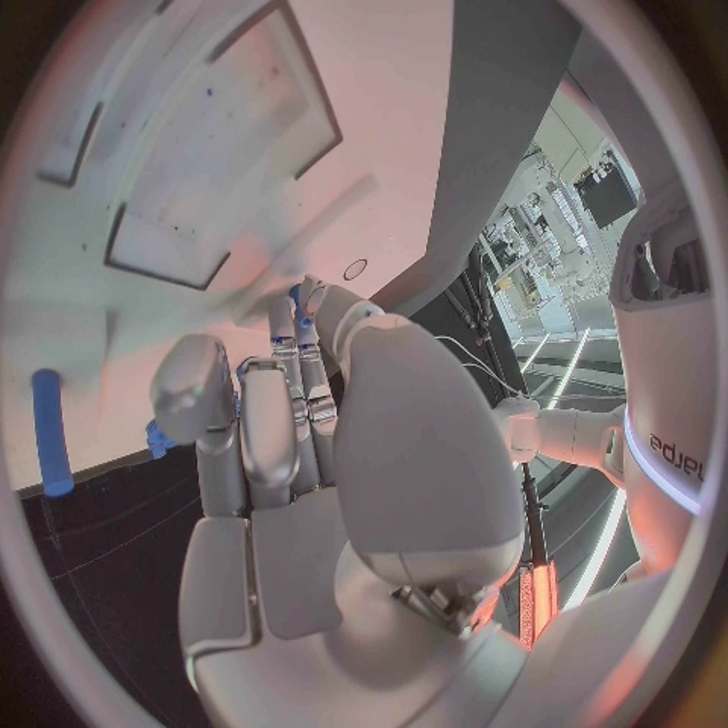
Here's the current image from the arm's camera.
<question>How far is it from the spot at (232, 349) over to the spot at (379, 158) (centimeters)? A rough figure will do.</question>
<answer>Approximately 15 centimeters</answer>
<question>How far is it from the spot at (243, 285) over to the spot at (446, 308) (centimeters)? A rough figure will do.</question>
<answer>Approximately 68 centimeters</answer>
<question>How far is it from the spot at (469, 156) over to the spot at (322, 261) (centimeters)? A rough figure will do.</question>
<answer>Approximately 13 centimeters</answer>
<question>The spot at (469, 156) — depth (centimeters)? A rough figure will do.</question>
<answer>Approximately 12 centimeters</answer>
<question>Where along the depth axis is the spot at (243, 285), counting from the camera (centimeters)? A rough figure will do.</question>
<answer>Approximately 10 centimeters</answer>
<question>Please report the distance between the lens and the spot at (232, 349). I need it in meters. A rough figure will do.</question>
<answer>Approximately 0.15 meters</answer>
